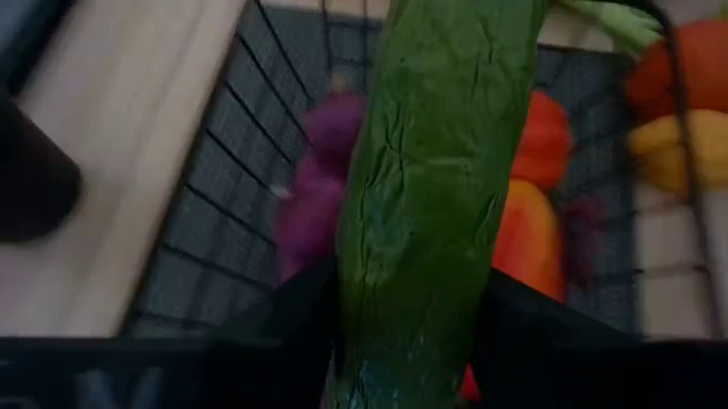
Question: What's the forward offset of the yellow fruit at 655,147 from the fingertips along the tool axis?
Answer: Looks like 16.4 cm.

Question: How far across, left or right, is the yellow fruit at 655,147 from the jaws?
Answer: Just about 19.6 cm to the right.

